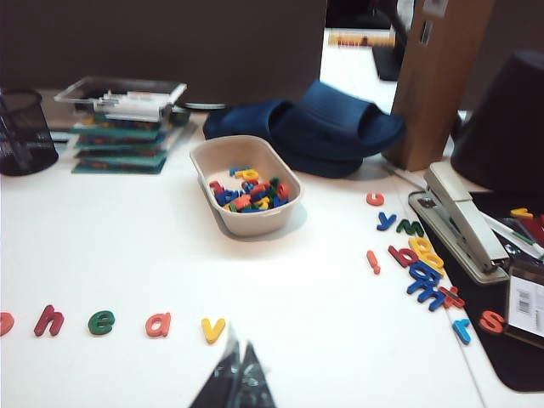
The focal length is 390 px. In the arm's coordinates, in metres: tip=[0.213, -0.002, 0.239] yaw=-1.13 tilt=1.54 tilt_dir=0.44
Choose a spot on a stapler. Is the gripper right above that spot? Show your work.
Stapler: pixel (462, 221)
Going straight down, the gripper lands: below the picture
Offset right in the picture ≈ 0.211 m
Offset up in the picture ≈ 0.293 m
Picture right, in the arm's axes = (cos(yaw), sin(yaw)) = (cos(-1.13), sin(-1.13)) = (0.427, -0.904)
Picture up, in the arm's axes = (-sin(yaw), cos(yaw)) = (0.904, 0.427)
Move = offset right × picture right + offset up × picture up = 0.211 × (0.427, -0.904) + 0.293 × (0.904, 0.427) = (0.355, -0.066) m
Goal = tip + move = (0.213, -0.002) + (0.355, -0.066) = (0.568, -0.068) m
Distance to move = √(0.355² + (-0.066)²) = 0.361 m
Lined up (within 0.02 m)? 0.361 ≥ 0.02, so no
